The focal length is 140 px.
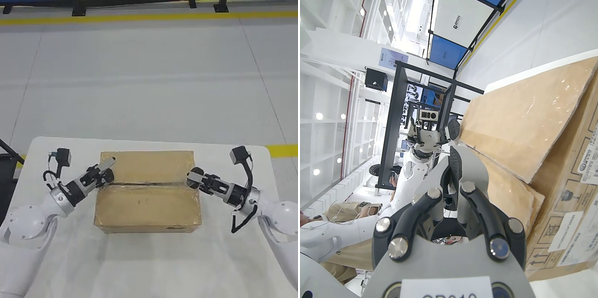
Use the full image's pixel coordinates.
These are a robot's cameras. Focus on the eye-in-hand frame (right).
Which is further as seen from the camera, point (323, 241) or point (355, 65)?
point (355, 65)

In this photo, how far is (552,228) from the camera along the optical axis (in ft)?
0.420

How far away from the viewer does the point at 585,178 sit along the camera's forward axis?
12.0cm

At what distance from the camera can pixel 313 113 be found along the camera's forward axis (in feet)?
11.251

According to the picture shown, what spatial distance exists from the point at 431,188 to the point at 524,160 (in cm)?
9.5

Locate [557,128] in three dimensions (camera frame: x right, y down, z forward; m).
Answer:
(0.092, -0.018, 0.110)

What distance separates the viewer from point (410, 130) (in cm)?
32.3

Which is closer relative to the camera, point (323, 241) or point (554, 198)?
point (554, 198)

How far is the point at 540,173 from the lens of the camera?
0.134 m

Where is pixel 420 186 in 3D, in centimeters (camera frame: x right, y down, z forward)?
(-1.9, 2.5, 9.3)

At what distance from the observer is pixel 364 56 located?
2.785 m

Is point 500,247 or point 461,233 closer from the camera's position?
point 500,247

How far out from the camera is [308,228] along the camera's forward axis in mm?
419

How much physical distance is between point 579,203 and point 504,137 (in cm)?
10.4

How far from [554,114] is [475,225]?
0.387ft

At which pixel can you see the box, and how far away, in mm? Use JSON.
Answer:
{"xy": [527, 126], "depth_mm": 143}

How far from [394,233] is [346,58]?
391.5cm

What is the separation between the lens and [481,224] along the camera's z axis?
6.9 cm
